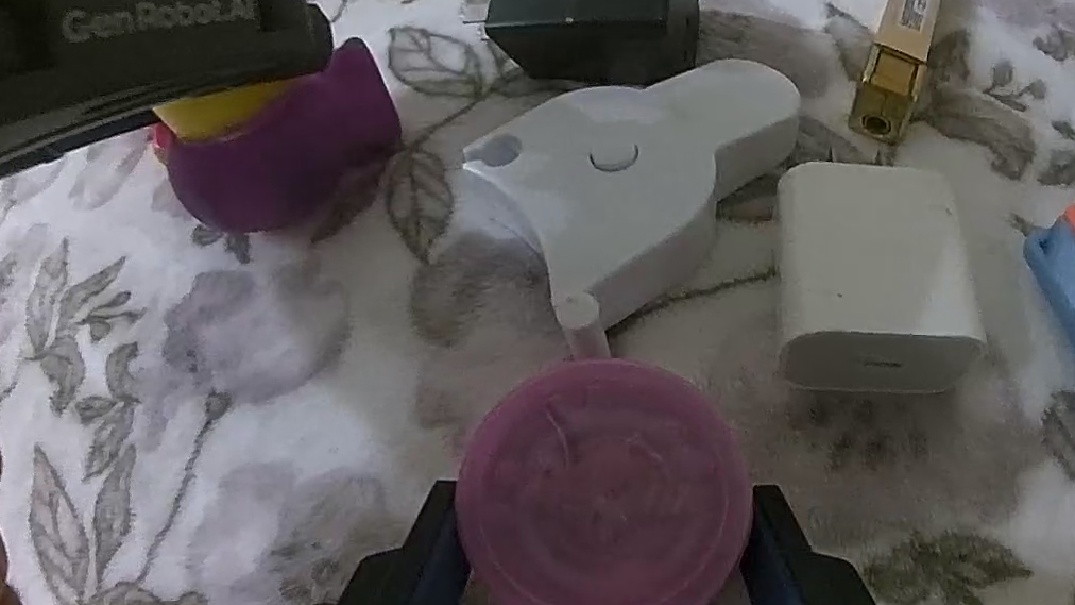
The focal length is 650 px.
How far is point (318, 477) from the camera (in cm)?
13.7
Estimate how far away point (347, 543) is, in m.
0.13
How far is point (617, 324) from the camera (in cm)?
14.5
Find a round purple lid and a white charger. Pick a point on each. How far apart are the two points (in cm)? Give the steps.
Round purple lid: at (601, 485), depth ≈ 10.4 cm
White charger: at (880, 298), depth ≈ 11.3 cm
Offset in the image plane ≈ 6.0 cm
Depth offset = 11.3 − 10.4 = 0.9 cm
Total distance = √(offset in the image plane² + depth offset²) = √(6.0² + 0.9²) = 6.1 cm
